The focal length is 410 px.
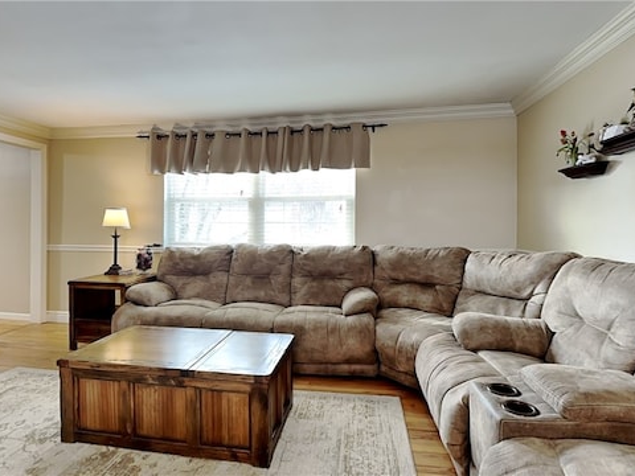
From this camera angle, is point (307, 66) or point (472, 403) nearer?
point (472, 403)

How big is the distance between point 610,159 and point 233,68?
8.32 ft

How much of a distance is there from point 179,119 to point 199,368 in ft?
10.5

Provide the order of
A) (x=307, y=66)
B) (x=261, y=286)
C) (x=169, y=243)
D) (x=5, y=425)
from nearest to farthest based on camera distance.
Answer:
(x=5, y=425)
(x=307, y=66)
(x=261, y=286)
(x=169, y=243)

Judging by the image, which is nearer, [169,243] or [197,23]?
[197,23]

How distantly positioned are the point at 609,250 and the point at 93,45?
3.48 metres

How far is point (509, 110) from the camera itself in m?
4.05

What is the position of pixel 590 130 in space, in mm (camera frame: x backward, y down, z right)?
(-2824, -706, 1780)

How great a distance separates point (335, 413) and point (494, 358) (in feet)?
3.27

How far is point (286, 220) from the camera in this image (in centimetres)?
439

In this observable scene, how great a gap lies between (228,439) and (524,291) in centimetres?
208

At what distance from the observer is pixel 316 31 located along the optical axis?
2.43m

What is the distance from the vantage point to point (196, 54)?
272cm

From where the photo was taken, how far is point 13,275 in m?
4.83

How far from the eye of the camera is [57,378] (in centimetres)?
301

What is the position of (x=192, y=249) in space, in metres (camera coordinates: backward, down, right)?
(-4.27, 0.12, -1.33)

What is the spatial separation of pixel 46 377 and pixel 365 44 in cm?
333

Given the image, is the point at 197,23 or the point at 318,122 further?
the point at 318,122

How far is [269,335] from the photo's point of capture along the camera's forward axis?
2.69 metres

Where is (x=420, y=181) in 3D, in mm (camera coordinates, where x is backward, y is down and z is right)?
(-4242, -569, 1027)

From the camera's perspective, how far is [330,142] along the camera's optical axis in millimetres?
4171

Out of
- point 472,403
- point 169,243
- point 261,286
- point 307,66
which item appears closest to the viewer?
point 472,403

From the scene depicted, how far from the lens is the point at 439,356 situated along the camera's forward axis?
2.38 meters
